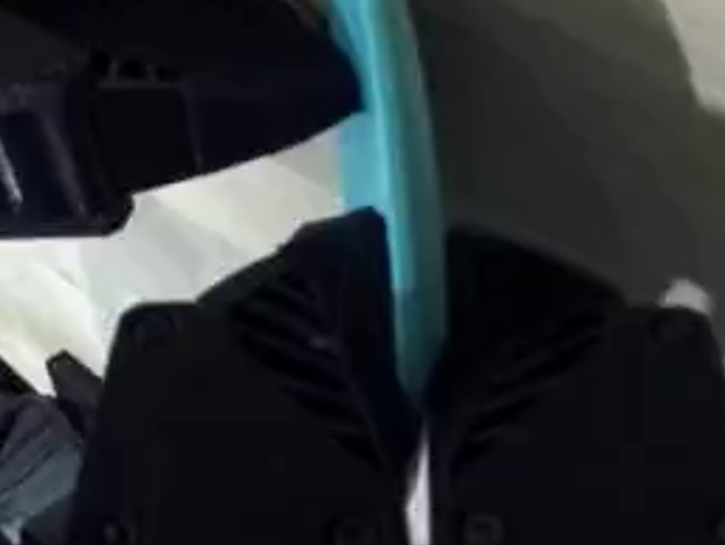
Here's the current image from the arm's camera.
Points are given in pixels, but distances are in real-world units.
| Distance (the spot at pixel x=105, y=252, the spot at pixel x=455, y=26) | 25.3 cm. |
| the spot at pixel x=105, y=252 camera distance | 43.1 cm. |
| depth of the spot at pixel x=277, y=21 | 23.6 cm. |
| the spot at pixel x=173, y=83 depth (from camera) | 21.1 cm. |
